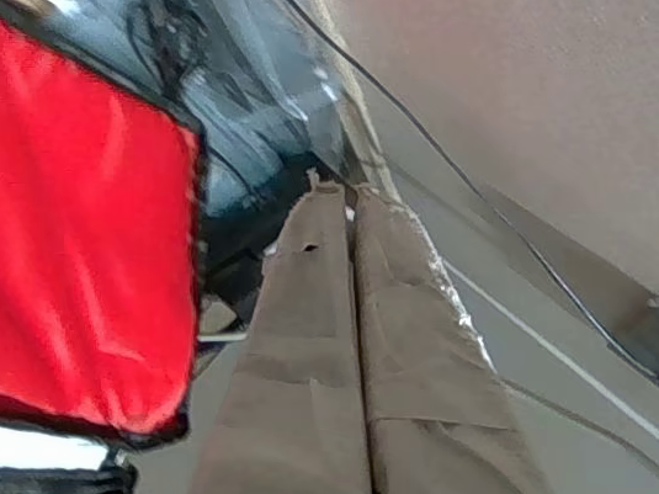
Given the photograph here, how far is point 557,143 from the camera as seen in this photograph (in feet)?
1.297

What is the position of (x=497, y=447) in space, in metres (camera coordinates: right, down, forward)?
(0.017, 0.020, 0.083)

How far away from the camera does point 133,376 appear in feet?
1.209

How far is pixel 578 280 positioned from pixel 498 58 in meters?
0.239

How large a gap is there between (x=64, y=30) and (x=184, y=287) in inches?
5.84

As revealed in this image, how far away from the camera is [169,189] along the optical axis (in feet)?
1.365

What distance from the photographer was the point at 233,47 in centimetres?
47.8

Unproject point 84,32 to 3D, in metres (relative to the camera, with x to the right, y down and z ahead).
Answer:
(-0.130, -0.114, 0.416)

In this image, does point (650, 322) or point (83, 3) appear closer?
point (83, 3)

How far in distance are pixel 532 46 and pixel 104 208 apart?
20.1 centimetres

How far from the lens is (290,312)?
0.323 ft

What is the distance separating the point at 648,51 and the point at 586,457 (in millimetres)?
546

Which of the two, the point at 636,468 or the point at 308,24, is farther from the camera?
the point at 636,468

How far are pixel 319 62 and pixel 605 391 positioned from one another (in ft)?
1.406

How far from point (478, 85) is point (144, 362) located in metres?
0.214

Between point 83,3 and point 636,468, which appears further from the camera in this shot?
point 636,468

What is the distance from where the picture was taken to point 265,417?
0.084 meters

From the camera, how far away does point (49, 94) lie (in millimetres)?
346

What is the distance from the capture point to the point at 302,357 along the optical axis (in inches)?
3.61

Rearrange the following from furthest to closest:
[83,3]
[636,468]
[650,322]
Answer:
[636,468] → [650,322] → [83,3]

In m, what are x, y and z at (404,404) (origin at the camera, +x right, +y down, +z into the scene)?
(0.008, 0.017, 0.087)

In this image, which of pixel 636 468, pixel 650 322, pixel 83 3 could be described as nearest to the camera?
pixel 83 3

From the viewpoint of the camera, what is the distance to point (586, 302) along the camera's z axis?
58.7 centimetres
